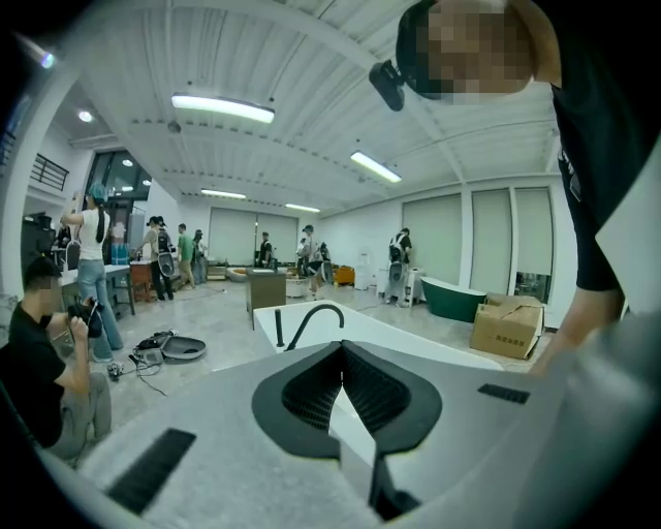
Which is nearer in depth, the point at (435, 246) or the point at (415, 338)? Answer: the point at (415, 338)
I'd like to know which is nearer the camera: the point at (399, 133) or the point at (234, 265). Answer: the point at (399, 133)
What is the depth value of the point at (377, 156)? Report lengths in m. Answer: roughly 2.43 m
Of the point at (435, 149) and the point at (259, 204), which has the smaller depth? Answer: the point at (435, 149)
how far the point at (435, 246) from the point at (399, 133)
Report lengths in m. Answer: roughly 2.45 m
